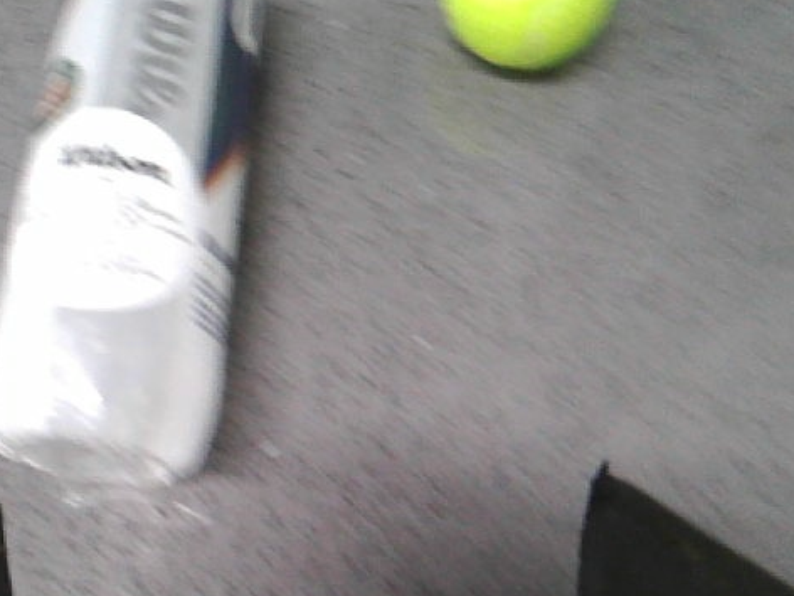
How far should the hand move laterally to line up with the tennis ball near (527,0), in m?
Right by 0.090 m
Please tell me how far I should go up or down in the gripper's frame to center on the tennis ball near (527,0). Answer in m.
Up by 0.074 m
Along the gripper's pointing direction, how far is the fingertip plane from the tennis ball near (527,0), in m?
Approx. 0.248 m
